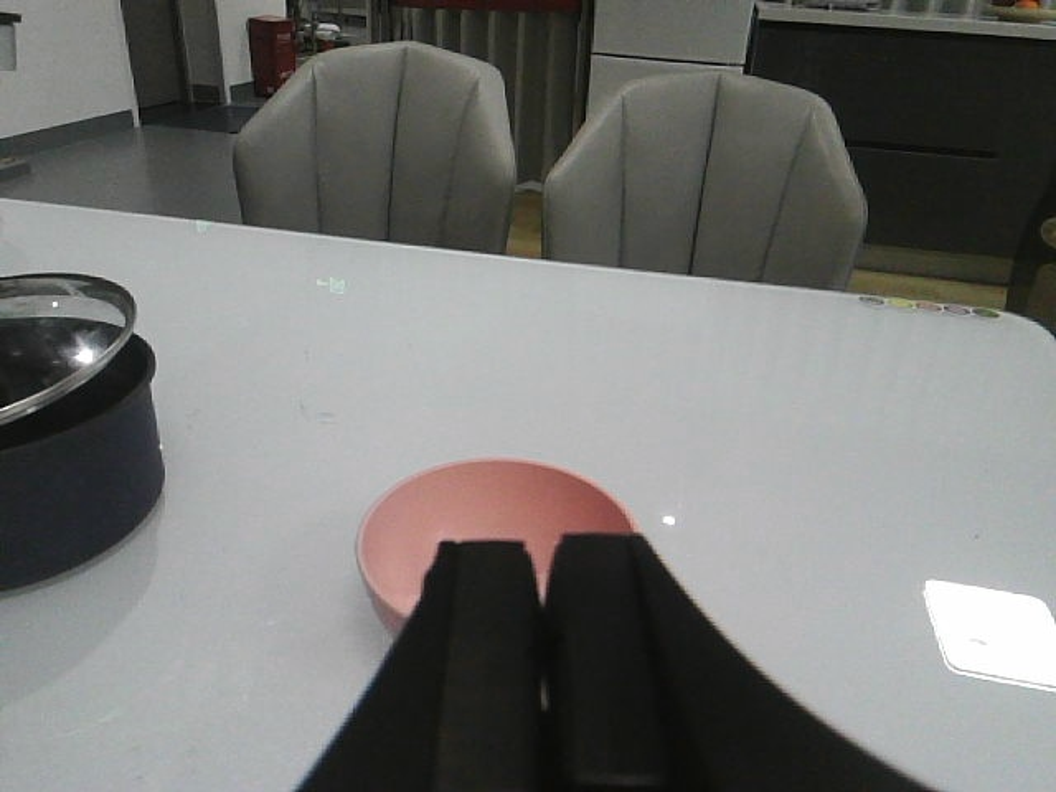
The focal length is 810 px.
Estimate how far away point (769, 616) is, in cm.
43.7
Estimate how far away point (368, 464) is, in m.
0.544
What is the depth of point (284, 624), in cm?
41.3
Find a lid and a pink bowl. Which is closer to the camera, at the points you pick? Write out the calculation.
Lid: at (68, 322), depth ≈ 50.1 cm
Pink bowl: at (479, 499), depth ≈ 44.7 cm
Comparison: 44.7 < 50.1
Answer: pink bowl
